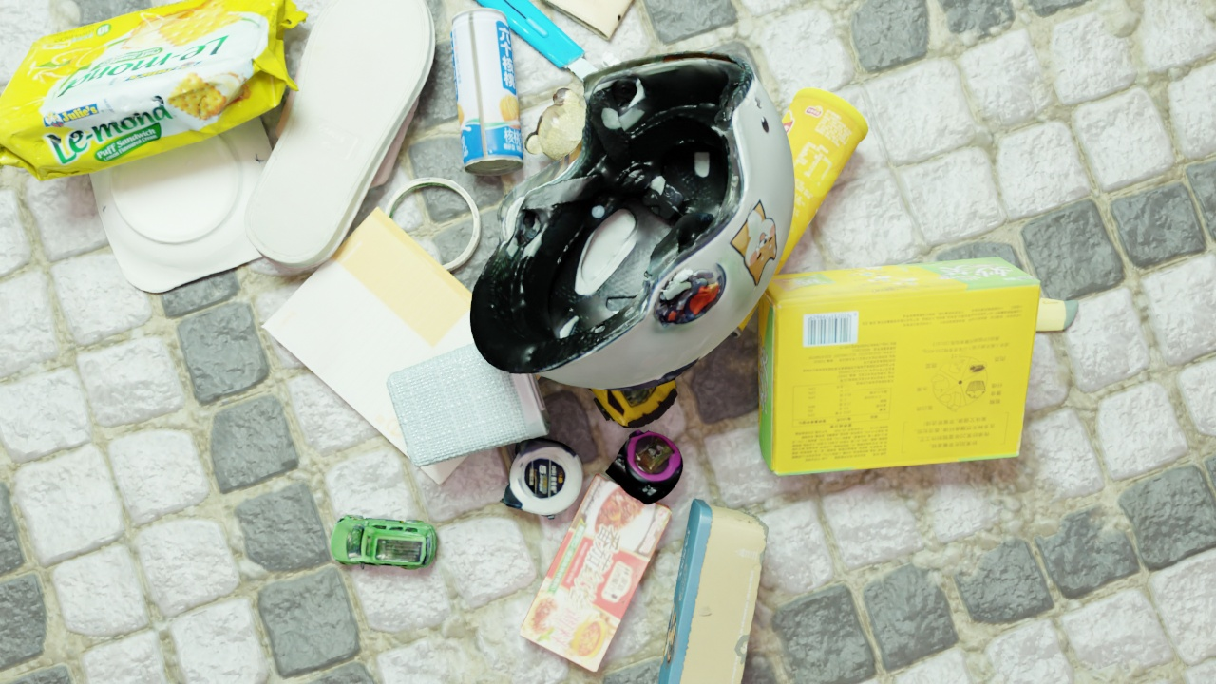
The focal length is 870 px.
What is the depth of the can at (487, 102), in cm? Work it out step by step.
Edge pixels: (479, 8), (495, 175)
Physical size ≈ 14.7 cm
Apparent size = √((495 − 479)² + (175 − 8)²) = 168 px
Depth = focal length × physical size ÷ apparent size = 870 × 14.7 ÷ 168 = 76.1 cm
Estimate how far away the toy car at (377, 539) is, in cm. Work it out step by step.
Edge pixels: (330, 538), (437, 545)
Physical size ≈ 9.3 cm
Apparent size = √((437 − 330)² + (545 − 538)²) = 107 px
Depth = focal length × physical size ÷ apparent size = 870 × 9.3 ÷ 107 = 75.6 cm
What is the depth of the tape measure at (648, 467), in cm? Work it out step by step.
Edge pixels: (668, 438), (629, 495)
Physical size ≈ 5.9 cm
Apparent size = √((668 − 629)² + (495 − 438)²) = 69 px
Depth = focal length × physical size ÷ apparent size = 870 × 5.9 ÷ 69 = 74.4 cm
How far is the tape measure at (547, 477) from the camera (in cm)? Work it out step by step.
Edge pixels: (556, 440), (535, 514)
Physical size ≈ 6.7 cm
Apparent size = √((556 − 535)² + (514 − 440)²) = 77 px
Depth = focal length × physical size ÷ apparent size = 870 × 6.7 ÷ 77 = 75.7 cm
